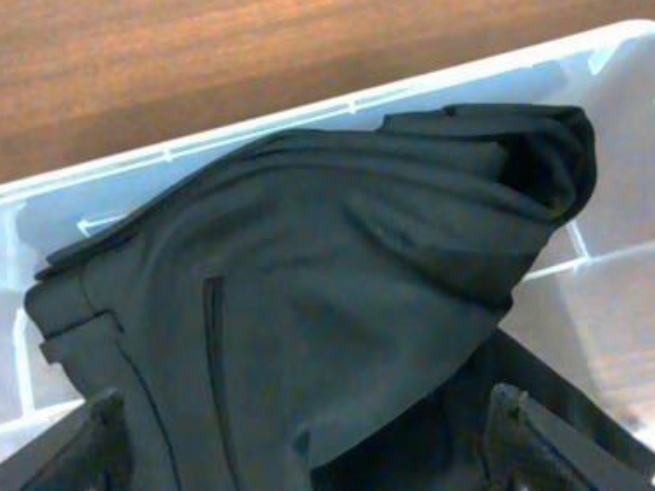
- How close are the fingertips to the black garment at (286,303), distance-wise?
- Distance from the fingertips to the black garment at (286,303): 16.3 cm.
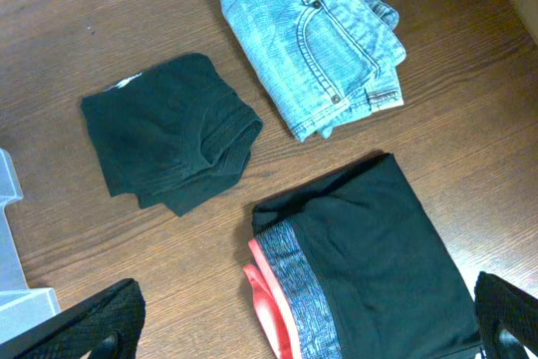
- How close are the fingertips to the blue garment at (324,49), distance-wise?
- Distance from the fingertips to the blue garment at (324,49): 31.2 cm.
